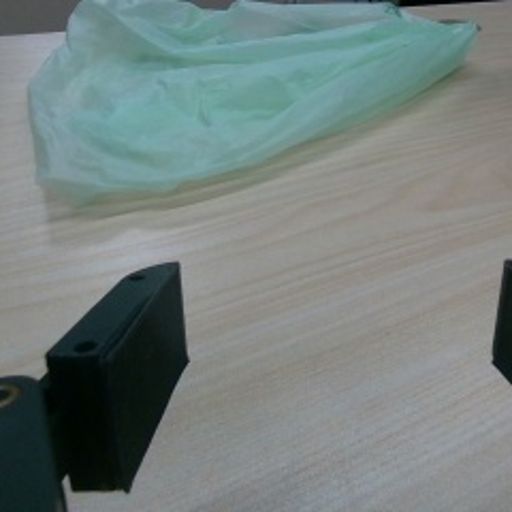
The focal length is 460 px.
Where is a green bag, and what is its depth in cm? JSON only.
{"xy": [225, 90], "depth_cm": 29.0}
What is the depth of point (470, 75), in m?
0.396
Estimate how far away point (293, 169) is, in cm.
26.3
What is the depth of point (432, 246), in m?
0.220
